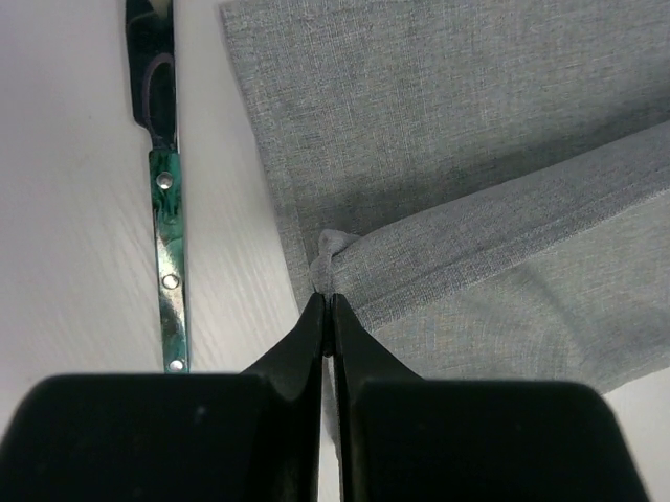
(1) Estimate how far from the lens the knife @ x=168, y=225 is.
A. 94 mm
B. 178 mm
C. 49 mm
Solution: B. 178 mm
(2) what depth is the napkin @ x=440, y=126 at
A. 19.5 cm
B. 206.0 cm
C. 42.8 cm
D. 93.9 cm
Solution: A. 19.5 cm
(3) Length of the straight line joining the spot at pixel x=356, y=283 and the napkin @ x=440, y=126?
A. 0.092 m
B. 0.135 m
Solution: A. 0.092 m
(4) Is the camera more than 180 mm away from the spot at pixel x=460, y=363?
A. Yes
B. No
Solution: A. Yes
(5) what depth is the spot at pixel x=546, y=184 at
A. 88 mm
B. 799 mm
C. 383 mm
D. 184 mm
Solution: D. 184 mm
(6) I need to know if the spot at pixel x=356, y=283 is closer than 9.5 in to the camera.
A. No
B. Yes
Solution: B. Yes
